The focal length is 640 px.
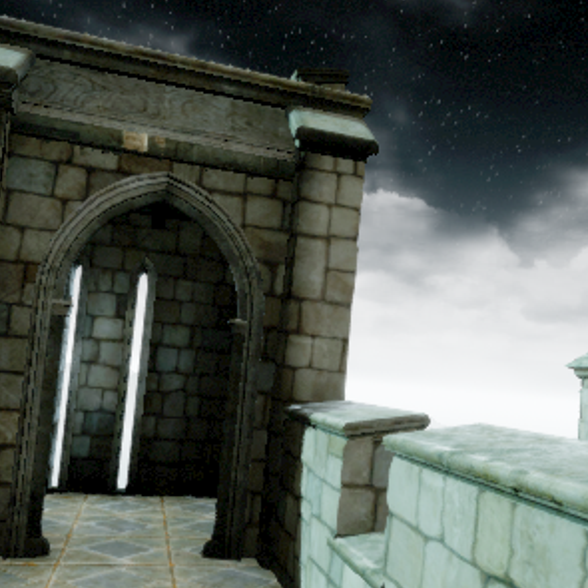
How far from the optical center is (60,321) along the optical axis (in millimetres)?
6575

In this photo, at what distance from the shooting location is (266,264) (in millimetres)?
7068

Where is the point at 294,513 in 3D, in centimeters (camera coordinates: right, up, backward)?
(1, -202, -570)

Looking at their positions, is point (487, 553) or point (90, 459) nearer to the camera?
point (487, 553)

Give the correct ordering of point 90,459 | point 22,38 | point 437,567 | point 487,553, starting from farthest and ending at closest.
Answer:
point 90,459
point 22,38
point 437,567
point 487,553

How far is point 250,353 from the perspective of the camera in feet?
22.5

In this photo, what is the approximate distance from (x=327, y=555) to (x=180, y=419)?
5.60 metres

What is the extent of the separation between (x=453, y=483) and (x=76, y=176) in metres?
5.23

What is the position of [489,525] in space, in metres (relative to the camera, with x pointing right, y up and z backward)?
(0.82, -0.97, -2.55)

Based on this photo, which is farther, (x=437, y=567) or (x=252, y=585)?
(x=252, y=585)

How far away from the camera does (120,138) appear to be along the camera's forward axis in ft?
22.3

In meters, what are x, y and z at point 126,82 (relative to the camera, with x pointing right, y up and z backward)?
(-1.75, 2.20, -7.10)

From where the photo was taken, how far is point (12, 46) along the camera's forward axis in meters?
6.74

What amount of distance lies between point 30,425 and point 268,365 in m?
2.43

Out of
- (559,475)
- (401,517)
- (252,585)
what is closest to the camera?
(559,475)

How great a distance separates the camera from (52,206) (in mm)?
6640

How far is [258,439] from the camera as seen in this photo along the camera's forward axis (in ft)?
22.4

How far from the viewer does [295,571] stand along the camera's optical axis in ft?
17.7

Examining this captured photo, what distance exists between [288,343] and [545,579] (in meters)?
4.61

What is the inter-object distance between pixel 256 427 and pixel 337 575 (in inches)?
105

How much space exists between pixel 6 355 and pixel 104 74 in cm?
309

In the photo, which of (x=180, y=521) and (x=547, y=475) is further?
(x=180, y=521)

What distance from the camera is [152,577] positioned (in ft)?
19.2
